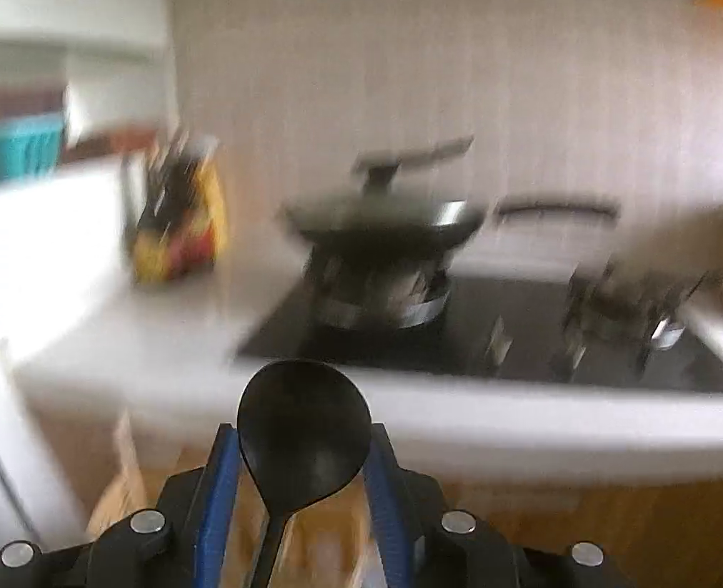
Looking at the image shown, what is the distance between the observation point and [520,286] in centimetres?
77.8

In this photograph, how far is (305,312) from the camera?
66.6 centimetres

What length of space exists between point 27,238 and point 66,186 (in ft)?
0.413

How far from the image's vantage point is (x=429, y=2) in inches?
30.04

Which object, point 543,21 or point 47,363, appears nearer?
point 47,363

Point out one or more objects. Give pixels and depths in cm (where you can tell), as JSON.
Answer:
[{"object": "black spoon", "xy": [303, 434], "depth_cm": 11.7}, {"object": "basket", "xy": [319, 556]}]

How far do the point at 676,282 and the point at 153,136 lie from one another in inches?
49.69

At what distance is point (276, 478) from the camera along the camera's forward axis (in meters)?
0.109

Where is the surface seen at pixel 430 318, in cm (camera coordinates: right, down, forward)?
(10.2, 3.5, 64.6)

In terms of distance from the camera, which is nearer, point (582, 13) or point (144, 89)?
point (582, 13)

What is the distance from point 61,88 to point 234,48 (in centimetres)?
52.3

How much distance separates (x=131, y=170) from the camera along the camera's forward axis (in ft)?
2.580

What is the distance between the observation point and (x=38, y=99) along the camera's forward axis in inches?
32.47

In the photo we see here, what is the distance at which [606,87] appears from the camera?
29.91 inches

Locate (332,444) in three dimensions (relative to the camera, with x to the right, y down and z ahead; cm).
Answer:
(-0.7, 4.1, 11.6)

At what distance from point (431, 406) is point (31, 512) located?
652 mm

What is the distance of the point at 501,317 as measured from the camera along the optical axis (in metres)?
0.647

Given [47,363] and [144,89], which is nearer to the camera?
[47,363]
